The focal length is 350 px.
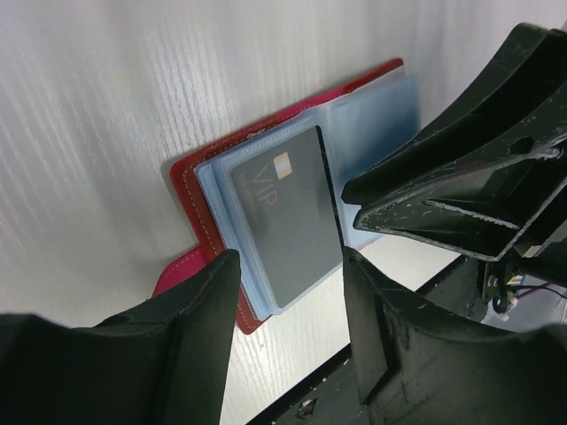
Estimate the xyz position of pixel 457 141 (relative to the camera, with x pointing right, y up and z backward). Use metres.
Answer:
(0.090, 0.038, -0.182)

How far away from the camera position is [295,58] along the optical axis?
0.543 feet

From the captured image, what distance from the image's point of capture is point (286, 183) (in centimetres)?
16.8

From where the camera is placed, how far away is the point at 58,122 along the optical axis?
115 millimetres

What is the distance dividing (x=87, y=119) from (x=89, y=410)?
0.104 metres

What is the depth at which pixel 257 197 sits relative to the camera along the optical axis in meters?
0.161

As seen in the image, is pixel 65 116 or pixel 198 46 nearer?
pixel 65 116

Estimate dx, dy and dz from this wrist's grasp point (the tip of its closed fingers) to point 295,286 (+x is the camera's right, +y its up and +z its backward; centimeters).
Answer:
(0.3, -2.2, -4.4)

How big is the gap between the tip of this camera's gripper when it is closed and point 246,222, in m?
0.028

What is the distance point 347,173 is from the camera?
0.193 m

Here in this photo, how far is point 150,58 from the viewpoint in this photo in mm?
127

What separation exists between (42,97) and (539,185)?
0.668 feet

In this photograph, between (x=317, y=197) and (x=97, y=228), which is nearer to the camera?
(x=97, y=228)

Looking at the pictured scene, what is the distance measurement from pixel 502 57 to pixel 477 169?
2.62 inches

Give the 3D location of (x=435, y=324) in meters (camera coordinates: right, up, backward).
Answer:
(0.030, -0.023, -0.070)

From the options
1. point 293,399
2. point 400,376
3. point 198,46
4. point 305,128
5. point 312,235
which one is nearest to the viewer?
point 400,376

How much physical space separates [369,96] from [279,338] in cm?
15.1

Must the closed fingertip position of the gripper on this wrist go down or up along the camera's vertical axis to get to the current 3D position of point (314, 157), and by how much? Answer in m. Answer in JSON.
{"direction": "up", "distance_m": 0.047}

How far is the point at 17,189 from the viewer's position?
0.372 ft

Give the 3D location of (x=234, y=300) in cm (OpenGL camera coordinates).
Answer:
(-2.0, -3.3, -13.2)

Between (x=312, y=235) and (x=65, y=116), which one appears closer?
(x=65, y=116)

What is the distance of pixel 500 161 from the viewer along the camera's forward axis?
0.488 ft

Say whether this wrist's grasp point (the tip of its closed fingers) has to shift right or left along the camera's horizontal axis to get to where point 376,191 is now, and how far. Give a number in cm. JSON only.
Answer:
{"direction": "right", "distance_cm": 4.8}

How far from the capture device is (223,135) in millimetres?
153

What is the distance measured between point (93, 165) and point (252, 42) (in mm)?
83

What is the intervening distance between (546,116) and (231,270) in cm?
14.4

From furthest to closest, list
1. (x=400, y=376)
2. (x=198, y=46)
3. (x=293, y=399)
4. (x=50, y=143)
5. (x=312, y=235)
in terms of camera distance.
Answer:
(x=293, y=399) > (x=312, y=235) > (x=198, y=46) > (x=50, y=143) > (x=400, y=376)
